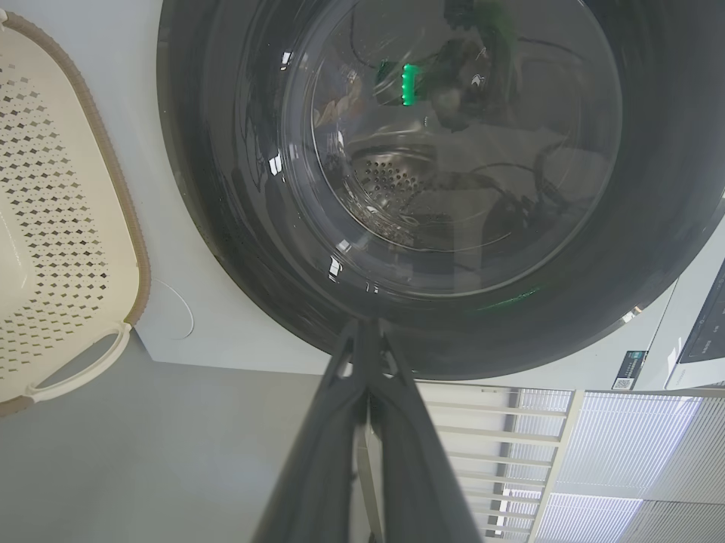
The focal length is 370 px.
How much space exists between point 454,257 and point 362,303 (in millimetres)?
109

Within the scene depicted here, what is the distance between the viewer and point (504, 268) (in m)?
0.37

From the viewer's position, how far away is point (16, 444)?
40.7 cm

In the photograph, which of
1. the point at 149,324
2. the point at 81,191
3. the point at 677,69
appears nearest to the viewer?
the point at 677,69

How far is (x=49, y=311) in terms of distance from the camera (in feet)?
1.33

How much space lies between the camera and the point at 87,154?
0.37m

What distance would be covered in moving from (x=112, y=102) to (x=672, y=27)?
1.553 feet

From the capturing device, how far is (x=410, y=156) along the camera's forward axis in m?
0.34

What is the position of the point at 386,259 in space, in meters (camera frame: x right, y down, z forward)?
(0.027, -0.013, 0.401)

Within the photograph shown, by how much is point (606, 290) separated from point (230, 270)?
36.4 cm

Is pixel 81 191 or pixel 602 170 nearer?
pixel 602 170

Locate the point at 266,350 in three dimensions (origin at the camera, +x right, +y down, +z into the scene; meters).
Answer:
(-0.129, 0.107, 0.507)

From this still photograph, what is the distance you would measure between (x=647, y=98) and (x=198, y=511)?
0.92m

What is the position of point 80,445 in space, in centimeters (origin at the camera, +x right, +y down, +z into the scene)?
(-36.7, 22.7, 48.5)

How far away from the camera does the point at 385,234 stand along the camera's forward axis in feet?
1.29

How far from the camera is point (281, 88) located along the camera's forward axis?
0.32 m

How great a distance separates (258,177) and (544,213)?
0.878ft

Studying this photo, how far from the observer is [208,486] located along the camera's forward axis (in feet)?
2.48

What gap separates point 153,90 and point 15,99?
0.435ft

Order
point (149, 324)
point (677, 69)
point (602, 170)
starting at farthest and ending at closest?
point (149, 324) → point (602, 170) → point (677, 69)

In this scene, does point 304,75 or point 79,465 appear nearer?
point 304,75

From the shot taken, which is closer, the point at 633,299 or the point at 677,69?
the point at 677,69

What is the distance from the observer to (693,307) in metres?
0.35
